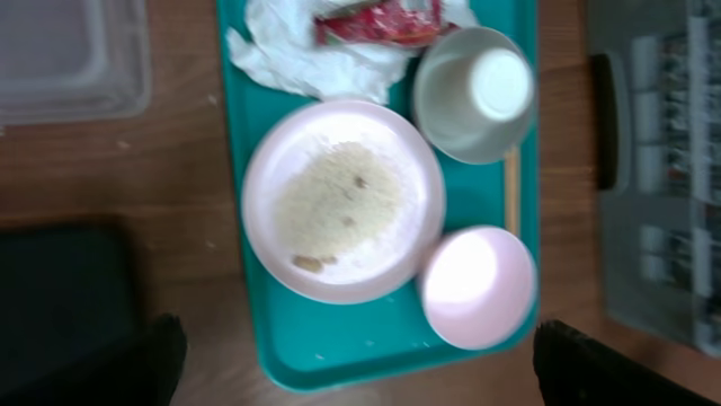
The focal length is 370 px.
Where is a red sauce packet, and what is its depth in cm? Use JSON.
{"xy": [401, 23], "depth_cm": 30.8}
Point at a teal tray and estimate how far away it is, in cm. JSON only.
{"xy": [329, 345], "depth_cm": 36.6}
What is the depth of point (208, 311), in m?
0.33
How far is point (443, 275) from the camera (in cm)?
38.6
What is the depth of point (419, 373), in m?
0.40
